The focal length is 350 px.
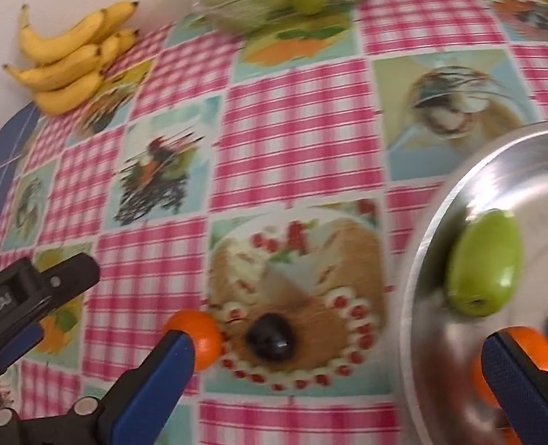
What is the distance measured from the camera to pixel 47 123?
0.47 metres

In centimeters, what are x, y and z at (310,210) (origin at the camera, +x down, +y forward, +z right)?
(-0.8, 21.9, 2.3)

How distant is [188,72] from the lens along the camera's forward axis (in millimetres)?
339

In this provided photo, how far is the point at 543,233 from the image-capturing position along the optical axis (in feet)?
0.51

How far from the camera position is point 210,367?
7.97 inches

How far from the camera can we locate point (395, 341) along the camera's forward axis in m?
0.14

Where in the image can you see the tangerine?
(197, 336)

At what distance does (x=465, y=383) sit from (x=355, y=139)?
0.17 metres

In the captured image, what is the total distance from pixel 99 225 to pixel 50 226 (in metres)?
0.10

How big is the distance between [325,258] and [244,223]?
6.3 centimetres

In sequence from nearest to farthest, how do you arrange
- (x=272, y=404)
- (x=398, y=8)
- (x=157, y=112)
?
(x=272, y=404) → (x=398, y=8) → (x=157, y=112)

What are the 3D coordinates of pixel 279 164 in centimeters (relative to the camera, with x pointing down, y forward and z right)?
(-4.1, 24.4, 0.4)

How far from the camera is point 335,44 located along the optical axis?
0.28m

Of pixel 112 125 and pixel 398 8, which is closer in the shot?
pixel 398 8

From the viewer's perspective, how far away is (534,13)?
0.22 m

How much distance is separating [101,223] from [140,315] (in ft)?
0.36

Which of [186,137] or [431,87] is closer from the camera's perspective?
[431,87]

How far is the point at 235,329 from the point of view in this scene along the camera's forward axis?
20.7cm
